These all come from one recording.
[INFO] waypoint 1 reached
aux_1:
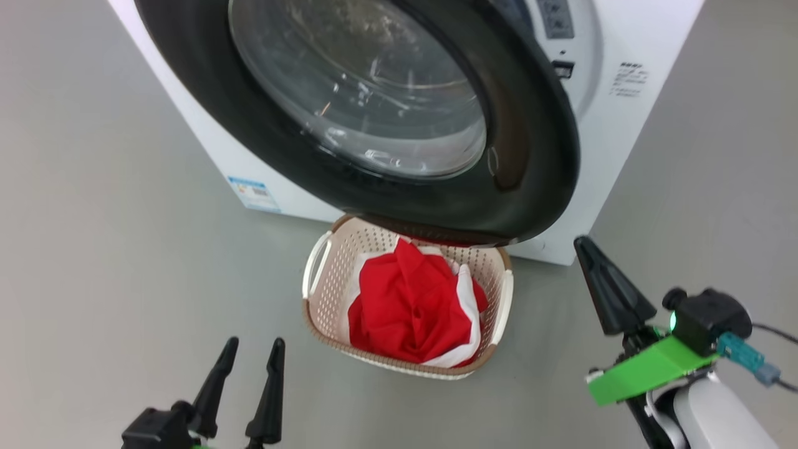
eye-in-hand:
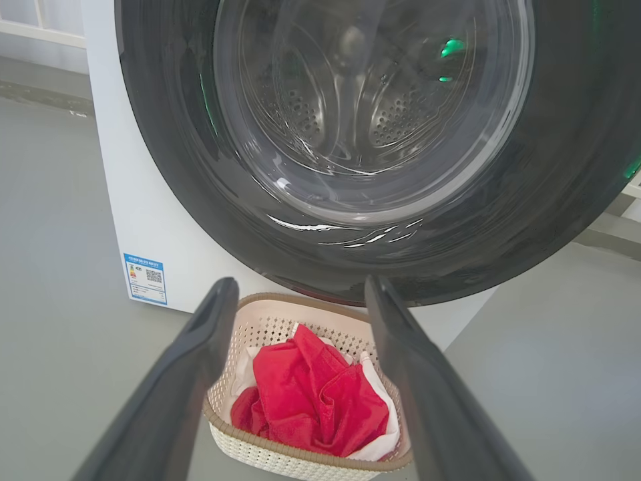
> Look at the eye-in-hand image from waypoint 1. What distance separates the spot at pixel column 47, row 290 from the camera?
61.0 cm.
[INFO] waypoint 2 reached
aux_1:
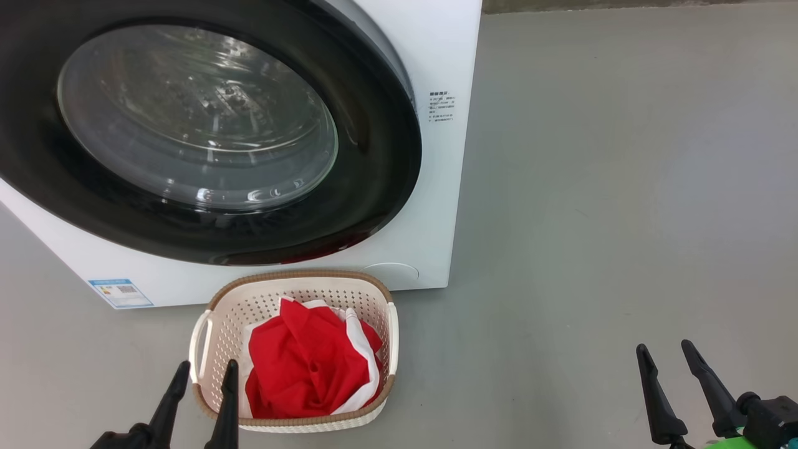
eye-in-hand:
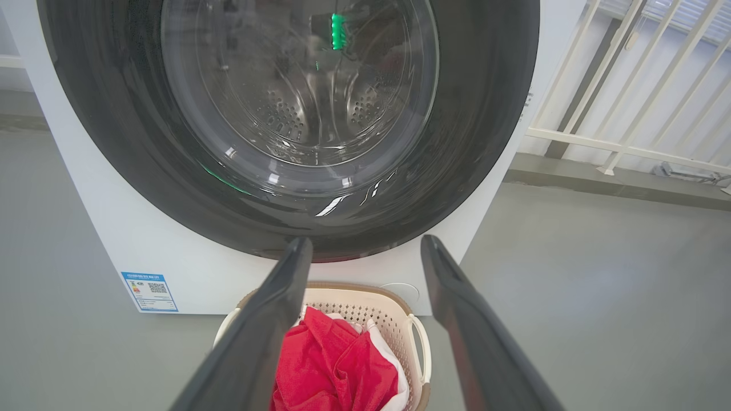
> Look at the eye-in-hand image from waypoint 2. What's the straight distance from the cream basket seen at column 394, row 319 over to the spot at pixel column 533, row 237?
71.1 cm.
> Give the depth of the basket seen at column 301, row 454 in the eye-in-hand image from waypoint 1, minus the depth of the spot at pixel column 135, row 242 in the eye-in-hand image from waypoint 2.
-6.3 cm.
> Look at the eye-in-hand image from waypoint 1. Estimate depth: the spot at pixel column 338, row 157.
44.7 cm.
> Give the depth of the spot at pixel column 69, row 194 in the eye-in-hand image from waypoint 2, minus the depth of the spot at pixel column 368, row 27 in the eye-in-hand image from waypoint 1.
43.4 cm.
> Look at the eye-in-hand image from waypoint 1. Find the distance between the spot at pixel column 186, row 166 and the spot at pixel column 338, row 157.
19.9 cm.
